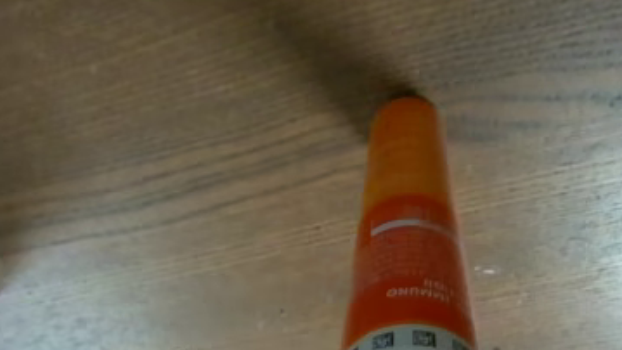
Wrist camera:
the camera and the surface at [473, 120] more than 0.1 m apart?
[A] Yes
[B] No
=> [A]
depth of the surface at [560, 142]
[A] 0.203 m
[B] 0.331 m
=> [A]
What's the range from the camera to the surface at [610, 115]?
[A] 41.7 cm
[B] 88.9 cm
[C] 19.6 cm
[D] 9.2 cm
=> [C]
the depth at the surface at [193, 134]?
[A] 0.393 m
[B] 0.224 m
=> [B]
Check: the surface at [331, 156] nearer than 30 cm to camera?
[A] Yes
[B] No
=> [A]
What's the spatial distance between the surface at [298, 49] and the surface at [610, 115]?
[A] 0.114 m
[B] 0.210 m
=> [A]
